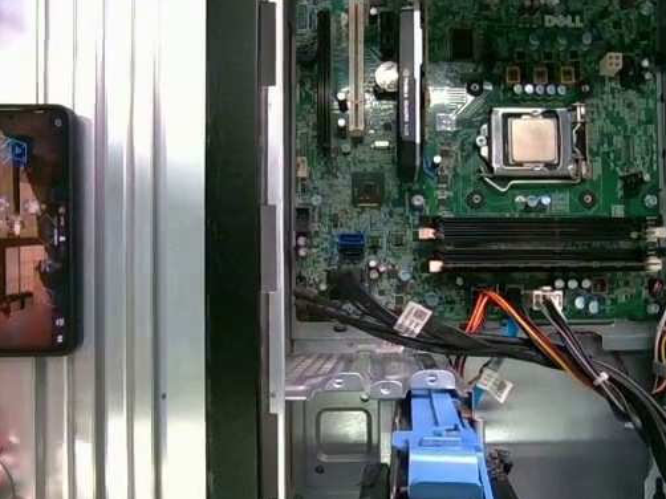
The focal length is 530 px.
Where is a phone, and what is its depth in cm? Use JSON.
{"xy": [24, 227], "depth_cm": 34.1}
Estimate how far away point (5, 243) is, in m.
0.340
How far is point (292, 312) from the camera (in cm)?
34.4
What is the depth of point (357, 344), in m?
0.350
